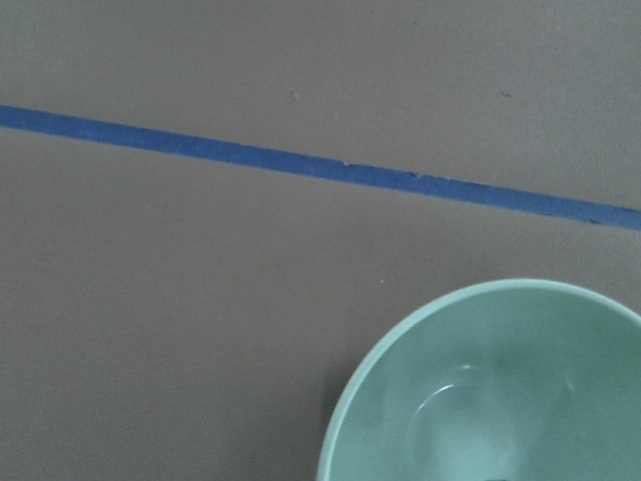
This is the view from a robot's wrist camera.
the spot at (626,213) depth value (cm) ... 22
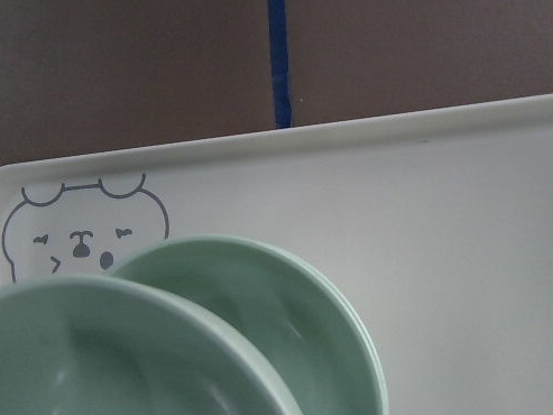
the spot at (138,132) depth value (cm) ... 31
